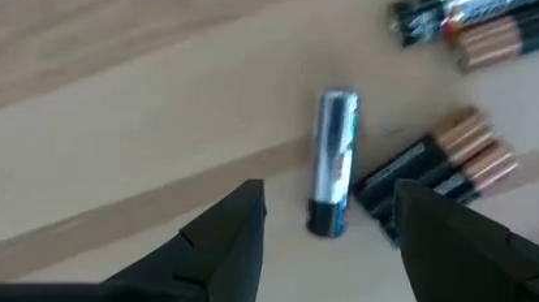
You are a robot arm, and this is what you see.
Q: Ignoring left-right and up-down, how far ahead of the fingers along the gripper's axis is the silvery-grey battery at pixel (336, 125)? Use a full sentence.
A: Ignoring sideways offset, the silvery-grey battery at pixel (336, 125) is ahead of the fingertips along the approach axis by 3 centimetres.
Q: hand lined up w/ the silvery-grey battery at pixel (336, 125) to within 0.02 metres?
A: Yes
